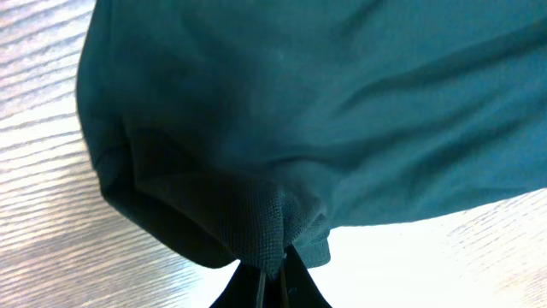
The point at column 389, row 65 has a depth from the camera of 184 mm.
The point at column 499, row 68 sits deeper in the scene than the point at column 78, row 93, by 51 mm.
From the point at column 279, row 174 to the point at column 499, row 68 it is 181 mm.
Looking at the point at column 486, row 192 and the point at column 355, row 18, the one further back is the point at column 486, row 192.
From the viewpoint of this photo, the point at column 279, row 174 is 186 mm away.
